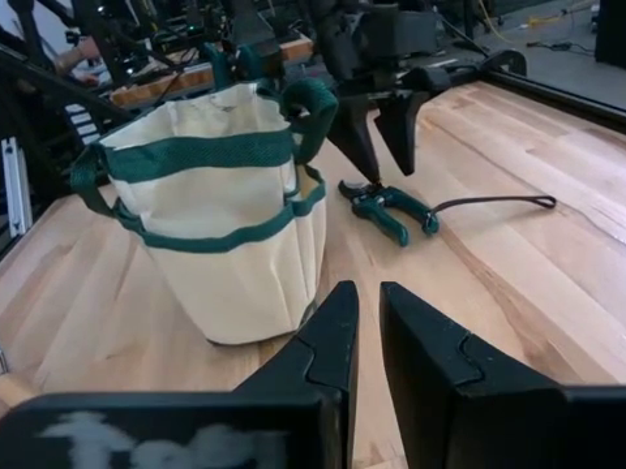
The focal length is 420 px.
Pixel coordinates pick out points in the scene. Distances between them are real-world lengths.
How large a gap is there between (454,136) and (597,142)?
0.16 metres

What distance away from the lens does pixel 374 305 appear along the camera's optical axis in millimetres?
313

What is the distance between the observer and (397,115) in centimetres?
41.2

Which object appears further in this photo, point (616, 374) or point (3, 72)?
point (3, 72)

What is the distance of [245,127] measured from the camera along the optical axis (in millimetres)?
230

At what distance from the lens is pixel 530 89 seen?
1.907 feet

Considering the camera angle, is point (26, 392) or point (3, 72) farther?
point (3, 72)

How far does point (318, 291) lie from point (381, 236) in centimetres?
8.3

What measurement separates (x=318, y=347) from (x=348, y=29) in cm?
36.0

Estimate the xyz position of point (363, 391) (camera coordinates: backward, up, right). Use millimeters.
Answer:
(-254, -94, 30)

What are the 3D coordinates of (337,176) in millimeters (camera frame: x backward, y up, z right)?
(-511, 70, 30)

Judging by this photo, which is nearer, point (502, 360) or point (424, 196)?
point (502, 360)

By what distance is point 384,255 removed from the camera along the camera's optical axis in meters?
0.36

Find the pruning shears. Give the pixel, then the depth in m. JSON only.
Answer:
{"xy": [385, 202], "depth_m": 0.418}

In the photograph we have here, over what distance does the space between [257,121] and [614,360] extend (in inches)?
9.36

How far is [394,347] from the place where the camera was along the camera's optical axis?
3.50 inches

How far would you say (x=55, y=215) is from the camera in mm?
630

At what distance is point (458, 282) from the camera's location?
31.0 cm
